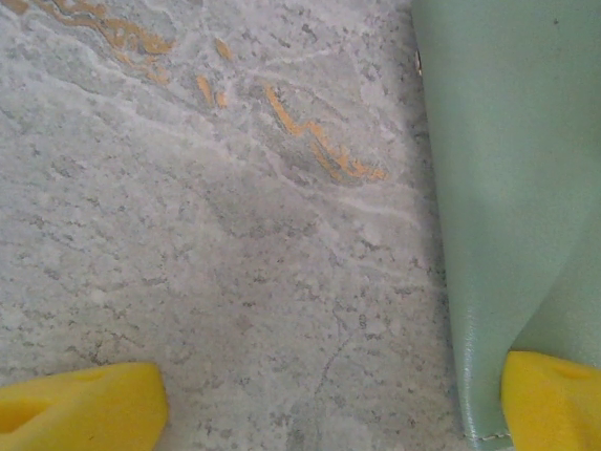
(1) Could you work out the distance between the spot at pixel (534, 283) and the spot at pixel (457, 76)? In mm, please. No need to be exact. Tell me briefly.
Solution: Somewhere around 45 mm.
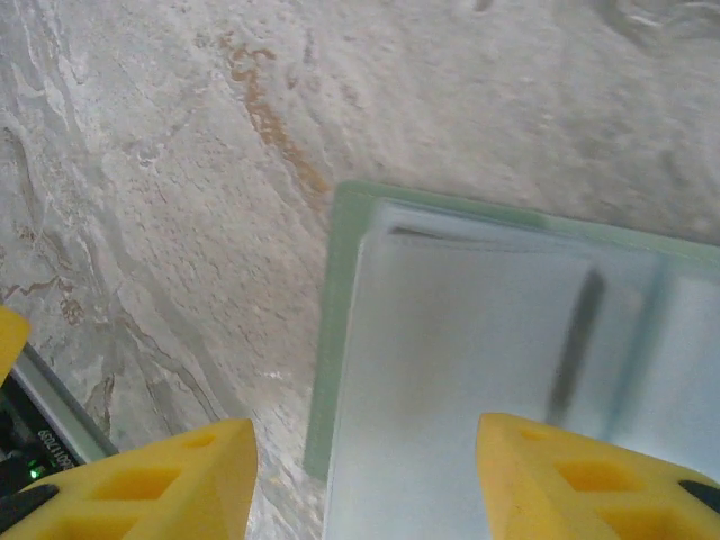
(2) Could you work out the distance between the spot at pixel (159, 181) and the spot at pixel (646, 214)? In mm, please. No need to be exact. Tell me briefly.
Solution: Somewhere around 179 mm.
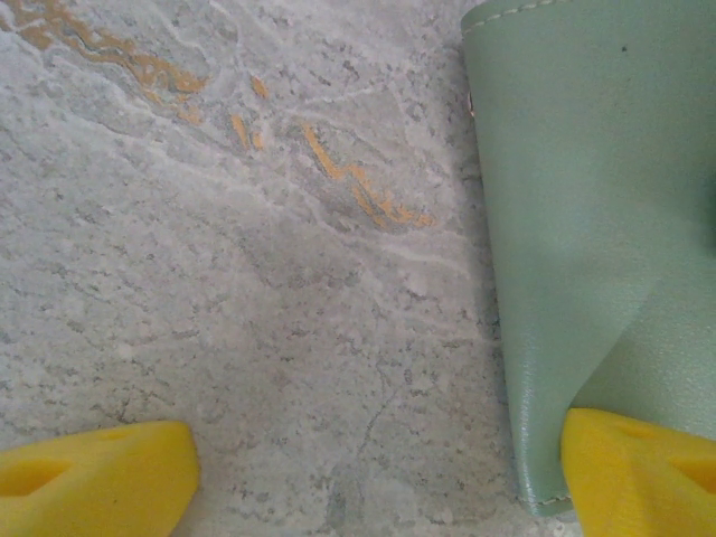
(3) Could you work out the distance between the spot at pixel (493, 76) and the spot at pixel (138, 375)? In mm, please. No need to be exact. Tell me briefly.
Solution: Somewhere around 91 mm.
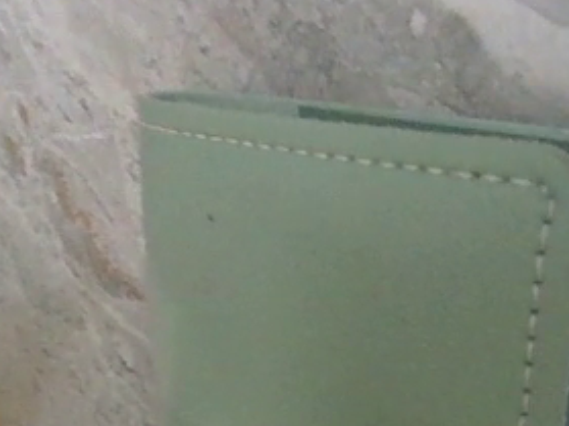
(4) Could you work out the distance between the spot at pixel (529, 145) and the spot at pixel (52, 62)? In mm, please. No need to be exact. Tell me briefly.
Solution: Somewhere around 107 mm.
